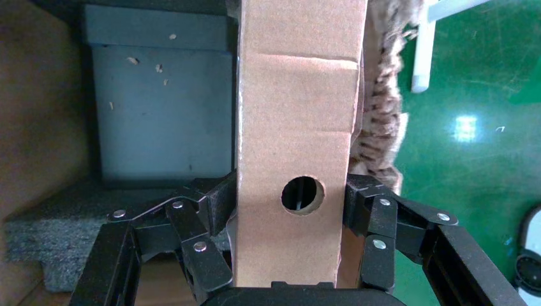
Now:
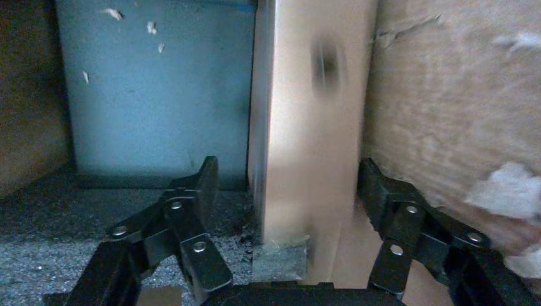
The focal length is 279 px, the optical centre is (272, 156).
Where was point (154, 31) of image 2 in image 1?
[160, 71]
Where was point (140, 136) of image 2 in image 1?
[151, 148]
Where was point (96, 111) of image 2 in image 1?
[118, 130]
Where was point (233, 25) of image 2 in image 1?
[218, 64]
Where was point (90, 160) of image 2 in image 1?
[112, 168]
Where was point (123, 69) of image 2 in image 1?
[138, 98]
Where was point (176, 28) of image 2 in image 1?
[176, 68]
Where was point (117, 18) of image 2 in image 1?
[135, 63]
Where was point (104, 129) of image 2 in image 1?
[123, 143]
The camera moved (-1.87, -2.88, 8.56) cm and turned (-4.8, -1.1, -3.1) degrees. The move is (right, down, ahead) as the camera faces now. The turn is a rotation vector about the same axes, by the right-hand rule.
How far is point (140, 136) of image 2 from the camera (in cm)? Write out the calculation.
Match in image 1: (151, 148)
Lens distortion: small
With the camera's turn undone = (151, 148) rotated by (4.8, 1.1, 3.1) degrees = (158, 118)
Shift in x = 158 - 140 = 18 px
Pixels from centre = 158 - 272 = -114 px
Depth = (focal length * move right - pixels from centre * move ahead) / shift = (279 * (-1.87) - (-114) * 8.56) / 18 = (-521.73 - (-975.84)) / 18 = 454.11 / 18 = 25.2 cm
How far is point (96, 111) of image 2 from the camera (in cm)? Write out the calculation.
Match in image 1: (118, 130)
Lens distortion: small
With the camera's turn undone = (118, 130) rotated by (4.8, 1.1, 3.1) degrees = (125, 98)
Shift in x = 125 - 96 = 29 px
Pixels from centre = 125 - 272 = -147 px
Depth = (focal length * move right - pixels from centre * move ahead) / shift = (279 * (-1.87) - (-147) * 8.56) / 29 = (-521.73 - (-1258.32)) / 29 = 736.59 / 29 = 25.4 cm
